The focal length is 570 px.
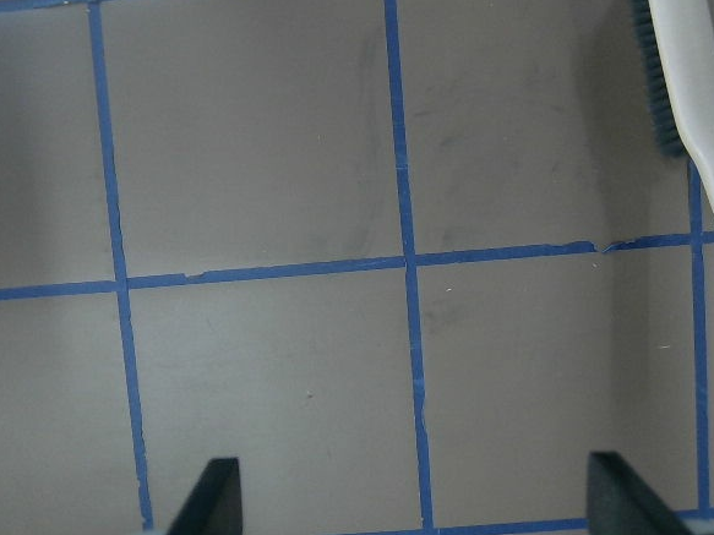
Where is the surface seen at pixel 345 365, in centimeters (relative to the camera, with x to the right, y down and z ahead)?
(-0.9, 8.4, 48.7)

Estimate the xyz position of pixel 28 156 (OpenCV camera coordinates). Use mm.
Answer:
(-277, -94, 483)

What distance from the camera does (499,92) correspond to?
1.504 feet

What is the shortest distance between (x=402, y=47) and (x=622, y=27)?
17.9 cm

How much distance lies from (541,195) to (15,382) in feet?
1.58

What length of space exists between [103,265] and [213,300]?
99 mm

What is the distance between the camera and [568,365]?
478 millimetres

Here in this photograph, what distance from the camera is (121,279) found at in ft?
1.61

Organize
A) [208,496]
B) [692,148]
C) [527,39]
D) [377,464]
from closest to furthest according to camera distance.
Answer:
[208,496]
[692,148]
[527,39]
[377,464]

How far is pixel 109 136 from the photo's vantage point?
0.48 m

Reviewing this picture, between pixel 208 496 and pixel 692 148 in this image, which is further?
pixel 692 148

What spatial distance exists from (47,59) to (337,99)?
24.5cm

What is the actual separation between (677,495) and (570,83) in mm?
364

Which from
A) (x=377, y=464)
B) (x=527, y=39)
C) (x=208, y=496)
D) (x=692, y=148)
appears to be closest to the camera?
(x=208, y=496)

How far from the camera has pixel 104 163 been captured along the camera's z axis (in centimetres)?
48.0

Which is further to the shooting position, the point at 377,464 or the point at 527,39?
the point at 377,464

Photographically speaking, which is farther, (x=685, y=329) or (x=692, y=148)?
(x=685, y=329)

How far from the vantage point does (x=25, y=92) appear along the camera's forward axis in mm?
478

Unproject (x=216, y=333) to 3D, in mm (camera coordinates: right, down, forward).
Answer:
(-121, 57, 490)

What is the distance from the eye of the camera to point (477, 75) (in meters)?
0.46

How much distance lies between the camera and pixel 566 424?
0.48m

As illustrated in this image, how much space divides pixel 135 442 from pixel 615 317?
1.402 ft

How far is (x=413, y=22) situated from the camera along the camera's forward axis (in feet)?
1.50
